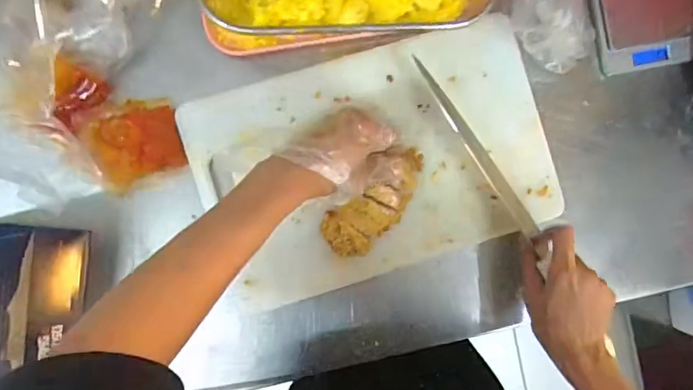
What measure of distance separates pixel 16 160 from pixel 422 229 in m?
0.392

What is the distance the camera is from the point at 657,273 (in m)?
0.531

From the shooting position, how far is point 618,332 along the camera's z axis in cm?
123.6

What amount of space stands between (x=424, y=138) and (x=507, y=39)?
140mm

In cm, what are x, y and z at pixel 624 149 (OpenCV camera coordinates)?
(32.5, -5.3, 53.7)

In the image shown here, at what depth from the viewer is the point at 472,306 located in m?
0.510

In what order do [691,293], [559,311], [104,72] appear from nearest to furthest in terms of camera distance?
[559,311] → [104,72] → [691,293]

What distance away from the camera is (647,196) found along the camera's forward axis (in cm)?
53.6

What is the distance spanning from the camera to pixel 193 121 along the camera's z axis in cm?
51.3

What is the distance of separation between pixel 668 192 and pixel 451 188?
0.261 meters

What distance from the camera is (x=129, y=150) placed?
1.664 feet

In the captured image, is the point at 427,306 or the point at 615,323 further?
the point at 615,323

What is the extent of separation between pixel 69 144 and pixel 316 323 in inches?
11.82

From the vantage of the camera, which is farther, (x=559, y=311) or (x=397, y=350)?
(x=397, y=350)

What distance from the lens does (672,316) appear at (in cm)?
122.9

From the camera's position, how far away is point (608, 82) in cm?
52.6

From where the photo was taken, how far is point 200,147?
513 millimetres

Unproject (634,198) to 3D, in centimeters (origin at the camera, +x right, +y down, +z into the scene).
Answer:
(33.9, 0.5, 53.9)

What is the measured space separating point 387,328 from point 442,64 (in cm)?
29.2

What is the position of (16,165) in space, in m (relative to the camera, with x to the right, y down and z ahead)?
(-0.299, -0.026, 0.455)

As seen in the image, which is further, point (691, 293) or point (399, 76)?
point (691, 293)

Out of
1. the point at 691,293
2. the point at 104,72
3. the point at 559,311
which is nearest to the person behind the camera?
the point at 559,311

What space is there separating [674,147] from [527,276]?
247mm
